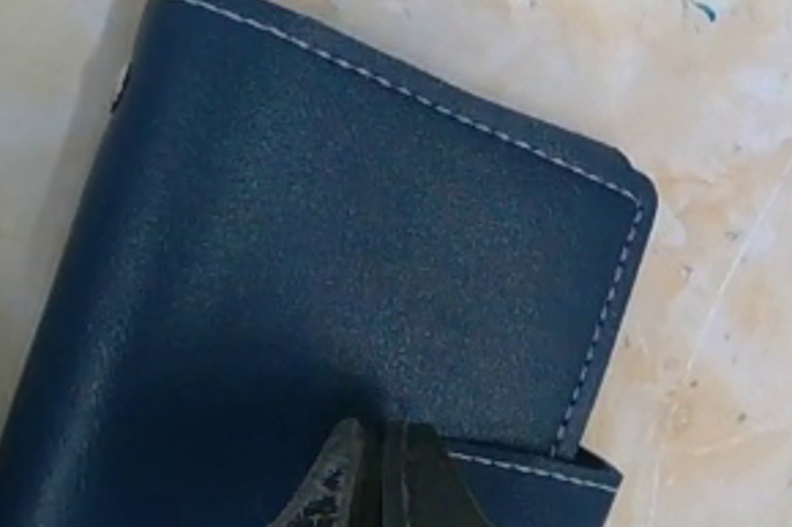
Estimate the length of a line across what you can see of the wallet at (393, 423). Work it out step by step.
Actual size: about 8.3 cm
Opposite edges: (44, 308), (609, 494)
Size in pixels = sqrt((609 - 44)^2 + (494 - 308)^2) = 595 px
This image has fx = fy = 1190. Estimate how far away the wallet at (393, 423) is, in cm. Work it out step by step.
Depth = focal length * actual size / size in pixels = 1190 * 8.3 / 595 = 16.6 cm
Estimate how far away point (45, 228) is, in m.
0.156
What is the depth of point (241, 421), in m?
0.153
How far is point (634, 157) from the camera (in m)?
0.183
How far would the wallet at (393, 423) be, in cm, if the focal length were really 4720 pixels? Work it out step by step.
Depth = focal length * actual size / size in pixels = 4720 * 8.3 / 595 = 65.8 cm
